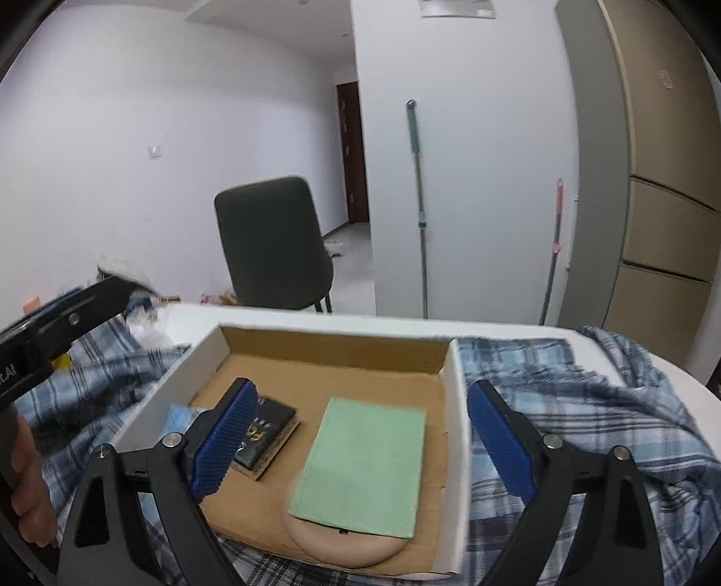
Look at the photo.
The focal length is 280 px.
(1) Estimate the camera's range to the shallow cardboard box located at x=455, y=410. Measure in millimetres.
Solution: 172
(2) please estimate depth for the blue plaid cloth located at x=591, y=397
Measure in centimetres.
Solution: 16.6
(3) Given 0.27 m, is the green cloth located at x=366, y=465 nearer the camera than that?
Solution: yep
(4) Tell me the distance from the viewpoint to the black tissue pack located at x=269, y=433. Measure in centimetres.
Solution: 17.6
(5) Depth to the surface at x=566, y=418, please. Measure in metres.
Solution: 0.160
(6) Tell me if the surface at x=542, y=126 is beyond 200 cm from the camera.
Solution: nope
